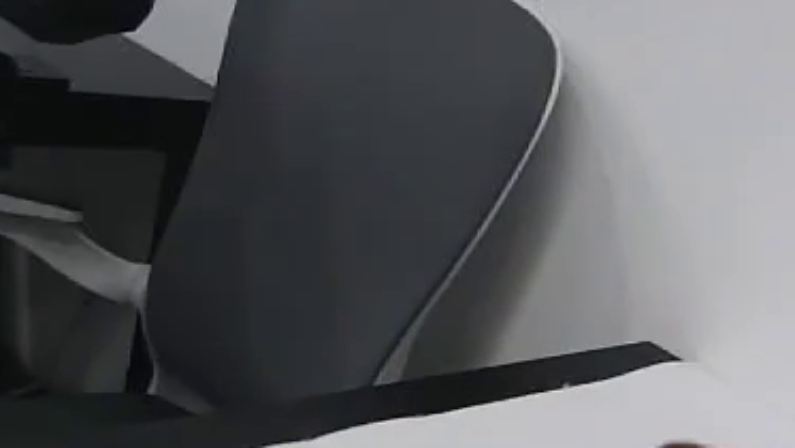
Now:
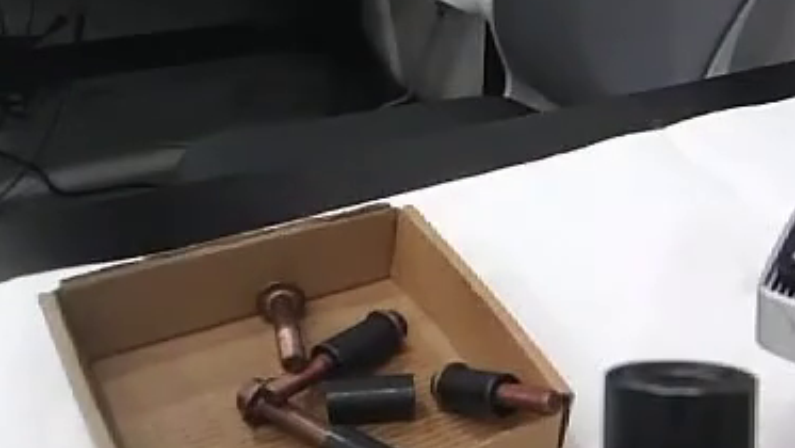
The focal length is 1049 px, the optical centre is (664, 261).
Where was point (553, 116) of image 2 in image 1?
[194, 421]
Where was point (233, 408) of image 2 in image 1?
out of view
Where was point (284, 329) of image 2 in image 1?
out of view
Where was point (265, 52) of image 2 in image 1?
out of view
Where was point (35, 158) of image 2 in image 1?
out of view
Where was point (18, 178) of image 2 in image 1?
out of view
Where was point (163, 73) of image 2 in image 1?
out of view
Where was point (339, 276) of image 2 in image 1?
out of view
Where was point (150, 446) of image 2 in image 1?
out of view
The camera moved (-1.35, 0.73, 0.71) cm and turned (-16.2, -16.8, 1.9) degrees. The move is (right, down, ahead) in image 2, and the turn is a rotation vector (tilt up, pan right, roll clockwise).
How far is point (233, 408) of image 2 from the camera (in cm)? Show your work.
In image 1: out of view, so can't triangulate
Depth by eye ≈ 42.8 cm
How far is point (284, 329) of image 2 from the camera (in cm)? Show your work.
In image 1: out of view, so can't triangulate
Depth by eye ≈ 43.6 cm
